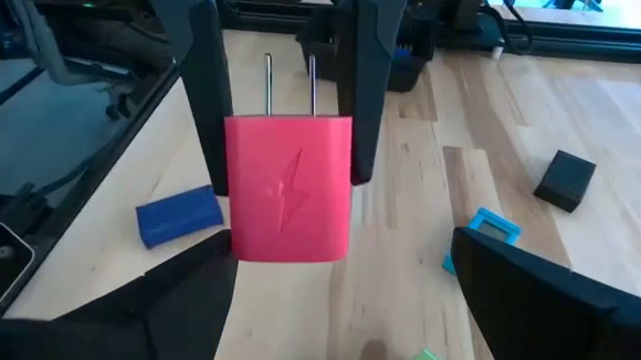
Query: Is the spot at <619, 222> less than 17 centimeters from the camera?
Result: no
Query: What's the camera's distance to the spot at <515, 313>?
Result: Roughly 8 centimeters.
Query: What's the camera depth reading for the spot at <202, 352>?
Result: Maybe 8 centimeters.
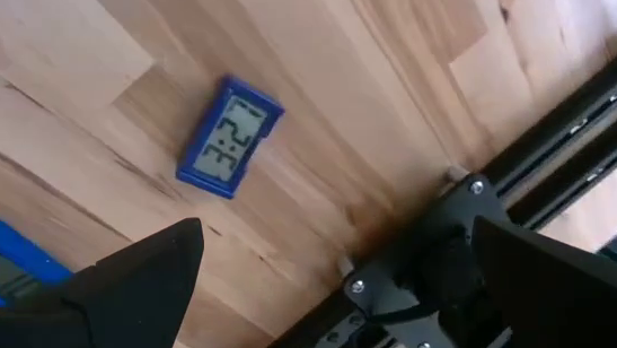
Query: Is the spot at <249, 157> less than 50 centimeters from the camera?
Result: yes
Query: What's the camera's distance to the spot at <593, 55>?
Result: Roughly 27 centimeters.
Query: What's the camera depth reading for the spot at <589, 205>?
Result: Maybe 34 centimeters.
